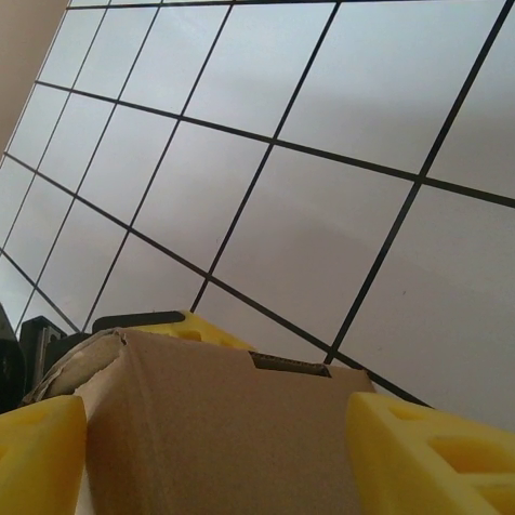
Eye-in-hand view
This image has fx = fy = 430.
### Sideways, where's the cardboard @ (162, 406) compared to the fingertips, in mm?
Left 12 mm.

